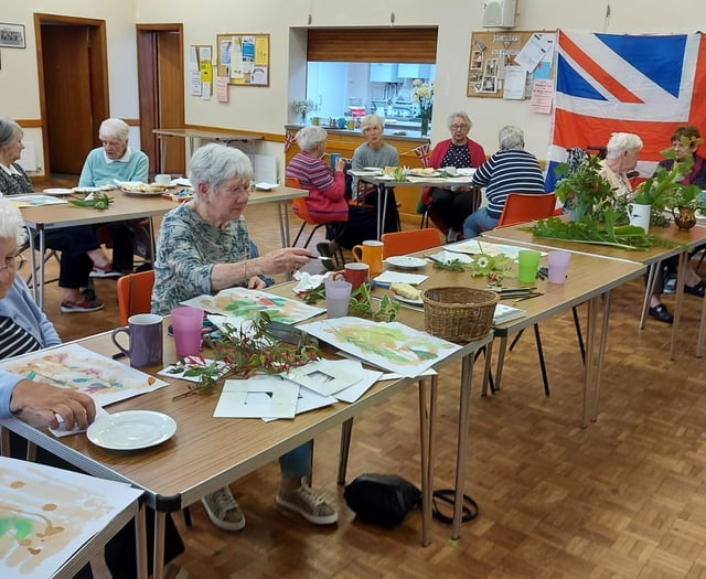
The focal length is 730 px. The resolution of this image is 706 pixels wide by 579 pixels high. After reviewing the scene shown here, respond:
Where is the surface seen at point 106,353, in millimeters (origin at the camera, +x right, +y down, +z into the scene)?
(-581, 151, 1711)

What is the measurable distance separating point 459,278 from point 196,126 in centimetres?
778

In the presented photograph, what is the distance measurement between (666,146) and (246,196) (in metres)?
4.68

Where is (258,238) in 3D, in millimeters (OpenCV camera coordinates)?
(-859, -462, 6609)

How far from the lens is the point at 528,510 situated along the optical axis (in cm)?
246

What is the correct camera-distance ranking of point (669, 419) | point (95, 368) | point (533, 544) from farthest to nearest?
point (669, 419) > point (533, 544) > point (95, 368)

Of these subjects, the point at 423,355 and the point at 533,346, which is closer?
the point at 423,355

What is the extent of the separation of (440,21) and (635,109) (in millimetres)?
2146

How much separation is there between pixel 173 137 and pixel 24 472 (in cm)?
941

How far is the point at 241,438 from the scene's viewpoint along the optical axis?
1354 millimetres

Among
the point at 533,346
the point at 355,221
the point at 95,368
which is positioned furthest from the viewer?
the point at 355,221

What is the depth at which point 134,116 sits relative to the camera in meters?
10.1

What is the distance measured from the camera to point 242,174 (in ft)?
7.67

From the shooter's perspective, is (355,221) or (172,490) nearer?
(172,490)

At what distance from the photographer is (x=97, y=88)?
389 inches

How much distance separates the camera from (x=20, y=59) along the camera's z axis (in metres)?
8.79

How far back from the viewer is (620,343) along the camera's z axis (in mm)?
4184

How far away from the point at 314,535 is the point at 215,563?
1.05 ft

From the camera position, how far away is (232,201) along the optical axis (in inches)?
92.7

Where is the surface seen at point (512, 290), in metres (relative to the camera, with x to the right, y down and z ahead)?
(0.52, 0.00, 2.39)

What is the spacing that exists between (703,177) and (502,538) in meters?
4.46

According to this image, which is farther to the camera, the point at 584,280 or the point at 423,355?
the point at 584,280

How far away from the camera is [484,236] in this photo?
3.30m
